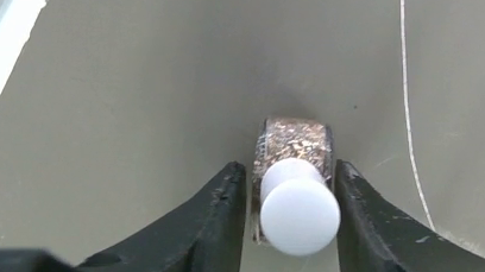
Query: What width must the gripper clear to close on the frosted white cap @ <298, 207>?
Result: ~0.016 m
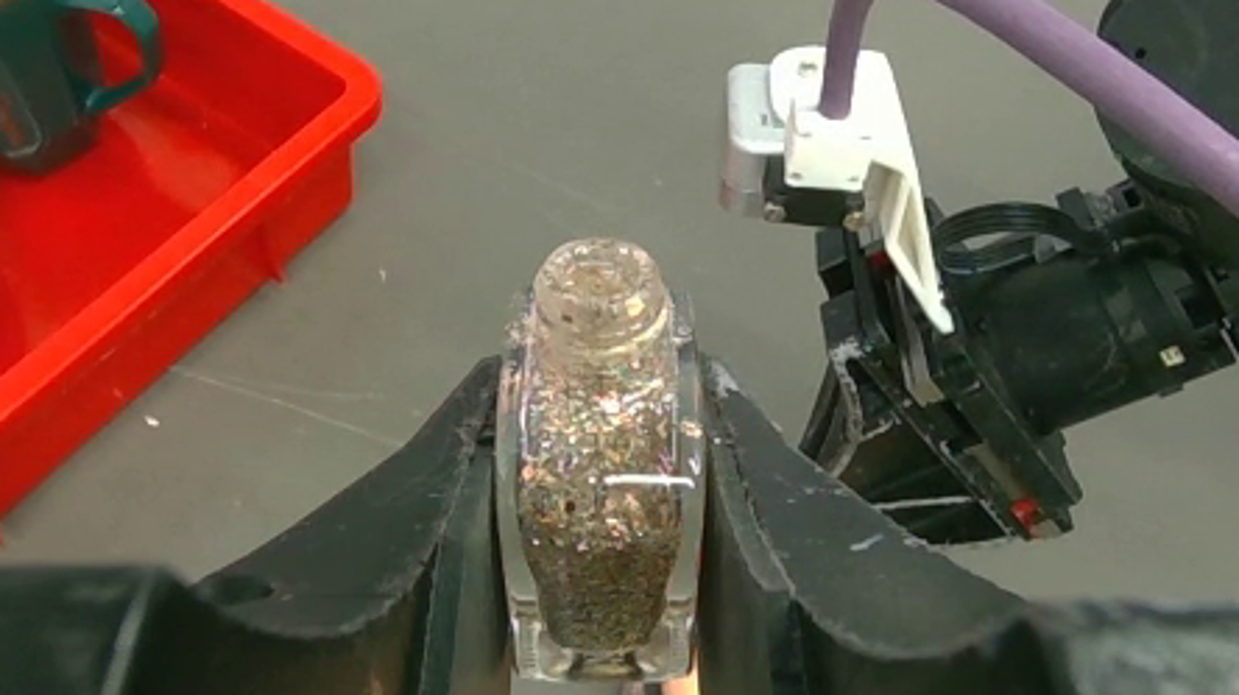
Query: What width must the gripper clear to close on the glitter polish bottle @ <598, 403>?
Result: ~0.020 m
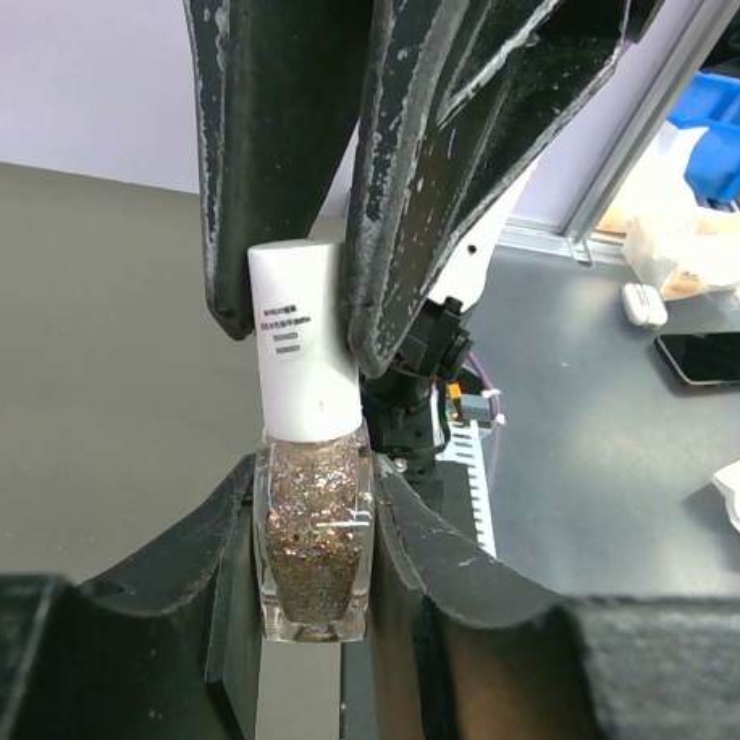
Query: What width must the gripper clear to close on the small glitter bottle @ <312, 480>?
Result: ~0.018 m
